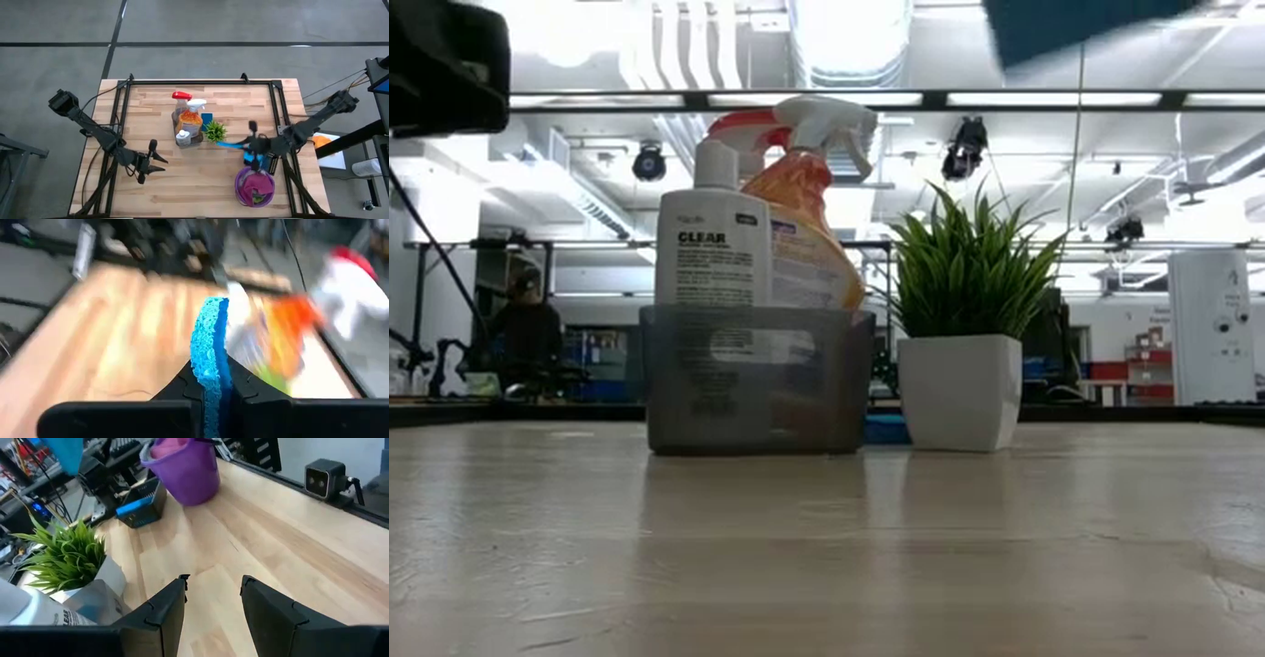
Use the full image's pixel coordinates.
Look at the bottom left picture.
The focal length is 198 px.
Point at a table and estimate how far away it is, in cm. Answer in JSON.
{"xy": [213, 597], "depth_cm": 27.0}
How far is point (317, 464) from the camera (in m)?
0.28
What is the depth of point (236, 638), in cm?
22.0
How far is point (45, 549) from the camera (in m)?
0.27
